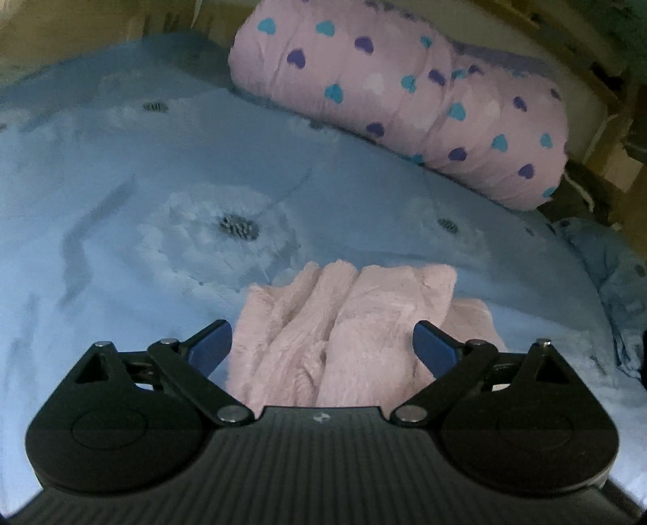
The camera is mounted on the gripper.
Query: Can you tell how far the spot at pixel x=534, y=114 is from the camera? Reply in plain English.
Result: The camera is separated from the spot at pixel x=534, y=114 by 20.5 in.
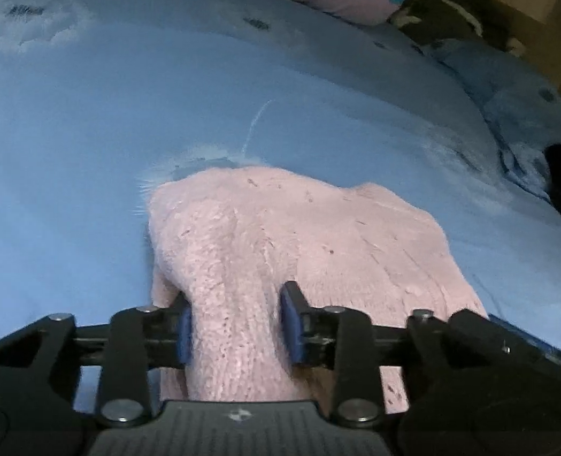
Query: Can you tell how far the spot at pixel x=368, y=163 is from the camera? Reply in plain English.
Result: The camera is separated from the spot at pixel x=368, y=163 by 15.3 in.
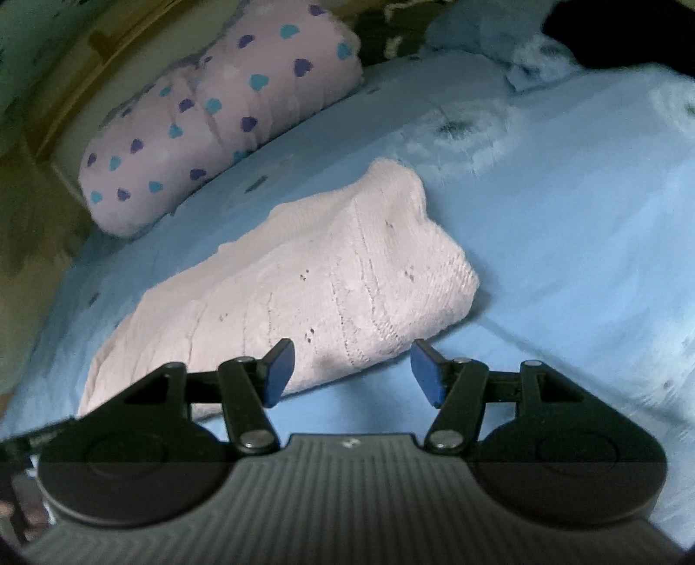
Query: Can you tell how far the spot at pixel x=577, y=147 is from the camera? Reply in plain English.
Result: The camera is separated from the spot at pixel x=577, y=147 by 8.5 in.
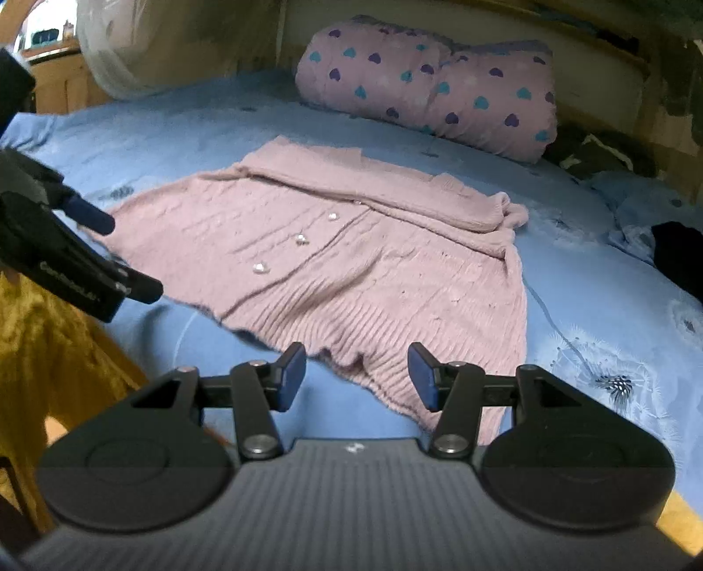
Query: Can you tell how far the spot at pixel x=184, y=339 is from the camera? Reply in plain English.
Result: The camera is separated from the spot at pixel x=184, y=339 by 7.8 in.
